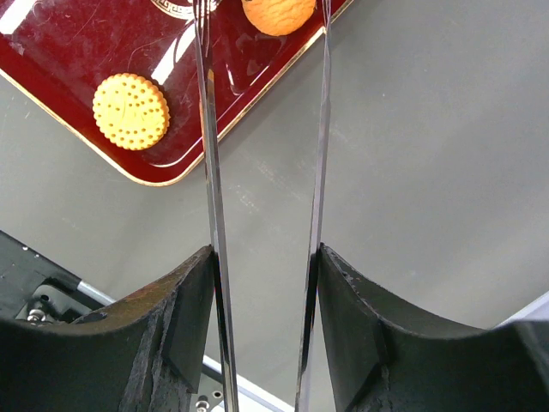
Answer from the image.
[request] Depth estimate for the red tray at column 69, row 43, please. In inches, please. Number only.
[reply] 8.2
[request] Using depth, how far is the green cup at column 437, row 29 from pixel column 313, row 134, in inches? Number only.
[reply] Not in this picture
